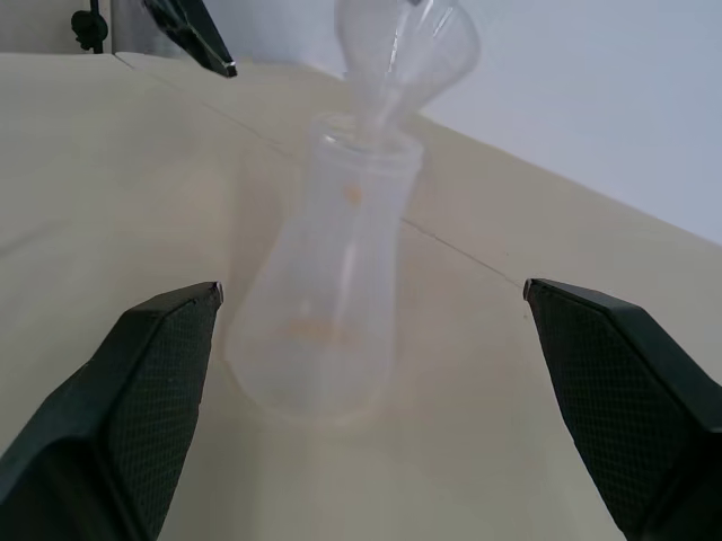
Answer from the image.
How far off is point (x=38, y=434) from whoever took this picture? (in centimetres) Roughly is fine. Close to 5 centimetres.
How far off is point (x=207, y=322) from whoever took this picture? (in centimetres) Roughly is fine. Close to 9 centimetres.
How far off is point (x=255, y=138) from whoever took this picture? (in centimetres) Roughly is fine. Close to 45 centimetres.
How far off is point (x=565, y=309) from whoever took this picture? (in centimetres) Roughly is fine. Close to 8 centimetres.
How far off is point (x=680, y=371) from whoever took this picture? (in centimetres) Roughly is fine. Close to 6 centimetres.
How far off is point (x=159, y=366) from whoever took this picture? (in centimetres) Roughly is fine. Close to 7 centimetres.
